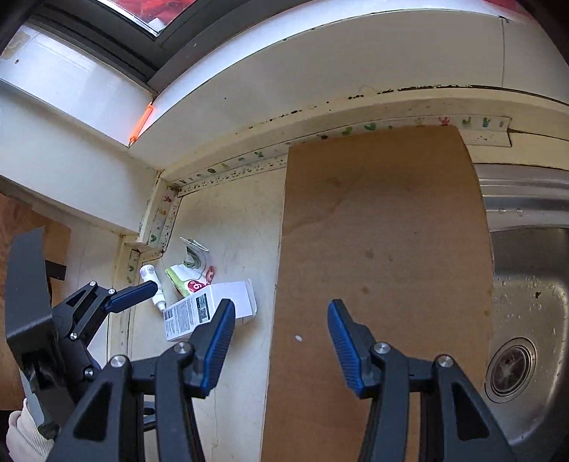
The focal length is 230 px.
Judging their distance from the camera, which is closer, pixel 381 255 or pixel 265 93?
pixel 381 255

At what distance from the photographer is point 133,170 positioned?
0.918ft

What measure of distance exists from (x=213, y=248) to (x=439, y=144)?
0.251 m

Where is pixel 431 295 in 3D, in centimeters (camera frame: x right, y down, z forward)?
(9.5, 4.0, 12.1)

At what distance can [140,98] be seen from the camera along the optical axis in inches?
10.32

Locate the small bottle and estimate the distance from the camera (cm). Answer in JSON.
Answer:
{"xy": [147, 273], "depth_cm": 27.8}

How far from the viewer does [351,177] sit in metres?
0.178

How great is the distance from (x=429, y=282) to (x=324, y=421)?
0.125 metres

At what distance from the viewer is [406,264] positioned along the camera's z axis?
0.136 m

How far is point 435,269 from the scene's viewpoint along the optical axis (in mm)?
124

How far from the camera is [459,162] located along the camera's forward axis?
0.133 m

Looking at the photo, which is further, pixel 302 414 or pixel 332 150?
pixel 332 150

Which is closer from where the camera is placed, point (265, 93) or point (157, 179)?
point (265, 93)

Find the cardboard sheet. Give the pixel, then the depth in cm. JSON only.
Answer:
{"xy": [384, 231], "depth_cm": 15.1}

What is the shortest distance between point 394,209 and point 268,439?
217 mm

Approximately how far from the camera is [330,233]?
172 millimetres

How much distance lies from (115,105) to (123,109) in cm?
1.7

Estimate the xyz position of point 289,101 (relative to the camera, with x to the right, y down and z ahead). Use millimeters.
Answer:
(5, -117, 182)

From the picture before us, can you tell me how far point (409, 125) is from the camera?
16.3 cm
